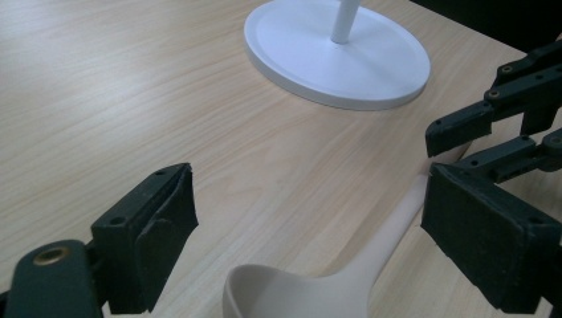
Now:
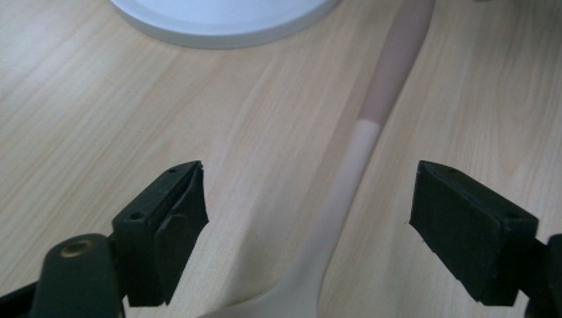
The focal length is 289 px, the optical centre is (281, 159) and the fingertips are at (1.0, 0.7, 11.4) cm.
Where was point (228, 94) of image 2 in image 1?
[318, 133]
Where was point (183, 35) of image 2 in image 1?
[296, 84]
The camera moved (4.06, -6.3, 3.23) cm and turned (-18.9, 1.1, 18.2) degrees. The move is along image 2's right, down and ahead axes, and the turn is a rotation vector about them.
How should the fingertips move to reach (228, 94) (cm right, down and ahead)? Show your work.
In image 1: (318, 133)
Lens distortion: small
Without the rotation = (318, 133) rotated by (18.9, -1.1, -18.2) degrees = (289, 21)
Parallax in y = 21 - 94 = -73 px
Pixels from centre = 21 - 159 = -138 px
Depth = (focal length × move down - pixels from centre × move ahead) / parallax = (289 × (-6.3) - (-138) × 3.23) / (-73) = (-1820.7 - (-445.74)) / (-73) = -1374.96 / (-73) = 18.8 cm
Right of the camera = (x - centre x) × depth / focal length = (228 - 281) × 18.8 / 289 = -3.4 cm
Down from the camera = (y - centre y) × depth / focal length = (94 - 159) × 18.8 / 289 = -4.2 cm
Offset = (right, down, depth) - fingertips = (-3.4, -4.2, 18.8) - (1.0, 0.7, 11.4) = (-4.4, -4.9, 7.4) cm
Is that point where the fingertips would close? no
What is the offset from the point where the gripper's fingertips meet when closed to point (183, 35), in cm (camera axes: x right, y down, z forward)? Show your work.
In image 1: (296, 84)
Lens distortion: small
Without the rotation = (296, 84) rotated by (18.9, -1.1, -18.2) degrees = (248, -30)
Parallax in x = 248 - 183 = 65 px
Pixels from centre = 248 - 281 = -33 px
Depth = (focal length × move right - pixels from centre × move ahead) / parallax = (289 × 4.06 - (-33) × 3.23) / 65 = (1173.34 - (-106.59)) / 65 = 1279.93 / 65 = 19.7 cm
Right of the camera = (x - centre x) × depth / focal length = (183 - 281) × 19.7 / 289 = -6.7 cm
Down from the camera = (y - centre y) × depth / focal length = (35 - 159) × 19.7 / 289 = -8.5 cm
Offset = (right, down, depth) - fingertips = (-6.7, -8.5, 19.7) - (1.0, 0.7, 11.4) = (-7.7, -9.2, 8.3) cm
Is that point where the fingertips would close? no
